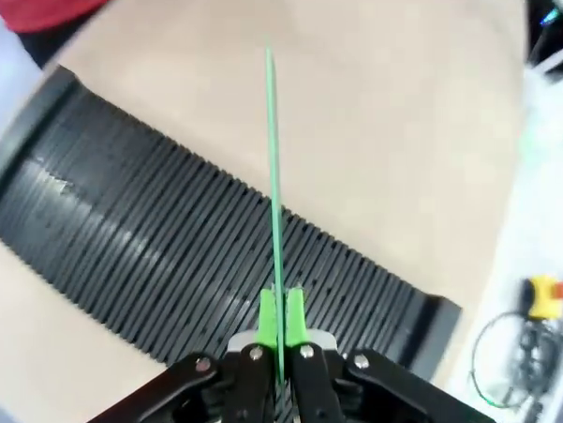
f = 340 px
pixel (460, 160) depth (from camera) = 39.4 cm
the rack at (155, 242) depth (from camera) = 27.9 cm
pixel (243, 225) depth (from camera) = 29.9 cm
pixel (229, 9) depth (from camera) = 37.7 cm
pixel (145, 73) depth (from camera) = 33.6 cm
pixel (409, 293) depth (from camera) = 31.3 cm
